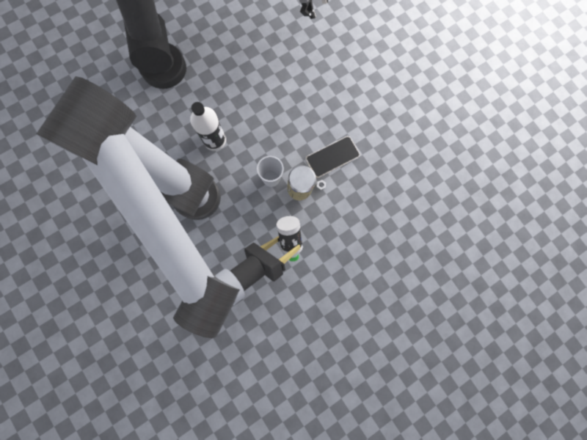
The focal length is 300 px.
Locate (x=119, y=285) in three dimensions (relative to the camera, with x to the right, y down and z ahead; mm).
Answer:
(-486, 183, 841)

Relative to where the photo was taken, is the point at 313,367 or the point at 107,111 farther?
the point at 313,367

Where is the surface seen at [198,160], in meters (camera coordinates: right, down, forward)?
(-0.285, -0.179, 0.903)

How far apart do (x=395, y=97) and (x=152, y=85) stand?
29.87 inches

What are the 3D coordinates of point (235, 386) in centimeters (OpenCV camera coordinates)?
(-15.6, 45.0, 81.7)

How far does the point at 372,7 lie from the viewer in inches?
39.56

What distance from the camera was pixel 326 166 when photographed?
0.909 metres

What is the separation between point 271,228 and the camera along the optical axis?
883 mm

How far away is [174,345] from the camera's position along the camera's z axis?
82.5 centimetres

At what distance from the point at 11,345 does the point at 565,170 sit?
169.2 cm

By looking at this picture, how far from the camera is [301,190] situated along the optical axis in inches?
31.13

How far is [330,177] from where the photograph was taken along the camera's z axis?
91.4cm

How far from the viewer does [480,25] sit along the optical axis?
101.3cm

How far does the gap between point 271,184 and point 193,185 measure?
220 millimetres

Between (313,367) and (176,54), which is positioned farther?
(176,54)

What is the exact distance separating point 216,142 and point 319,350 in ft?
2.143

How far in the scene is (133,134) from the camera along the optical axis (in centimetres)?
55.8

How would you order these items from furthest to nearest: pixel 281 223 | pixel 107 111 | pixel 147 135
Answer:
pixel 147 135, pixel 281 223, pixel 107 111

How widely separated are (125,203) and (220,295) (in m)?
0.248

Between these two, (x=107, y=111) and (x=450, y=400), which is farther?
(x=450, y=400)

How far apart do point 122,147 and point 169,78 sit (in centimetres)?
49.2

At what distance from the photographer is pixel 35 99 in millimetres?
908

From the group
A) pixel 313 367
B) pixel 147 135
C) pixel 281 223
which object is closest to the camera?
pixel 281 223
